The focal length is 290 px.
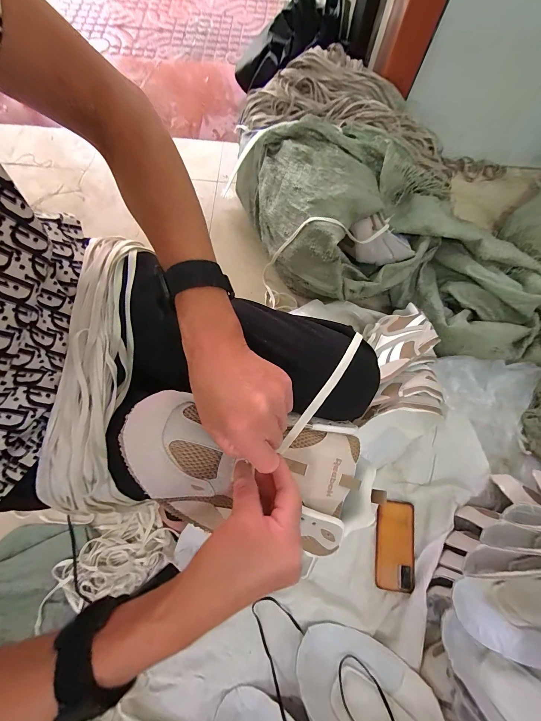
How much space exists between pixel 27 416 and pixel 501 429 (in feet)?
2.720

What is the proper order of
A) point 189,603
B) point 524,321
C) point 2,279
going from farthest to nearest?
point 524,321 → point 2,279 → point 189,603

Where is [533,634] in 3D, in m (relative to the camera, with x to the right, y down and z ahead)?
(0.414, 0.432, 0.452)

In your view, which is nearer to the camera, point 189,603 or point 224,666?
point 189,603

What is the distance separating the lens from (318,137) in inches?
23.56

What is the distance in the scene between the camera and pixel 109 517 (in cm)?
59.9

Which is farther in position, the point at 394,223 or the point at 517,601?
the point at 394,223

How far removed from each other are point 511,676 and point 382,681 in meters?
0.204

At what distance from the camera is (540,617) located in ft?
1.487

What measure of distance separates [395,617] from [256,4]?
1.981 metres

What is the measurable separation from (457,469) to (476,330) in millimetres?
301

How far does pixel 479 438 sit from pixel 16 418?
0.803 metres

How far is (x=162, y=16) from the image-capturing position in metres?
1.091

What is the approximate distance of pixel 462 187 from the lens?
86.6cm

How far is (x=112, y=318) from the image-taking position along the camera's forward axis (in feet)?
1.038

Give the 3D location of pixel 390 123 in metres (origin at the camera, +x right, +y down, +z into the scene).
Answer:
(0.258, -0.510, 0.617)

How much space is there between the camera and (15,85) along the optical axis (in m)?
0.182

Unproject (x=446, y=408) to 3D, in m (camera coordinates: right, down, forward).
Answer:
(0.391, 0.106, 0.639)

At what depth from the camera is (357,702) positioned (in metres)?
0.491

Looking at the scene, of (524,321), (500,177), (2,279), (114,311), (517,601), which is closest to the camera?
(2,279)

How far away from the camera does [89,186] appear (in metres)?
0.839

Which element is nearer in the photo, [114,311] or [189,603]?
[189,603]

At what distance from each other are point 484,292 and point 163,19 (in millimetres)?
1502
